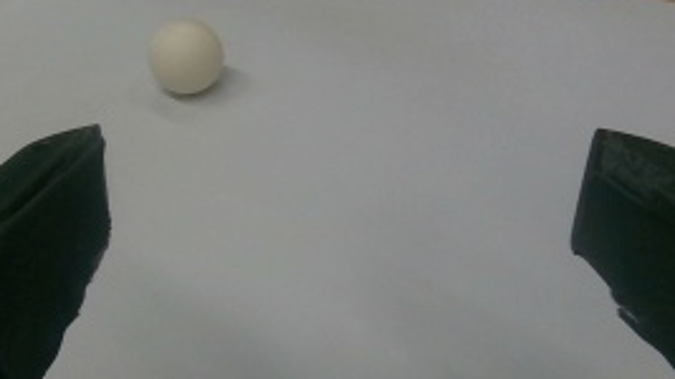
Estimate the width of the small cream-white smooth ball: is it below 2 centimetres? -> no
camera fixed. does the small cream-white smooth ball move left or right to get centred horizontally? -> right
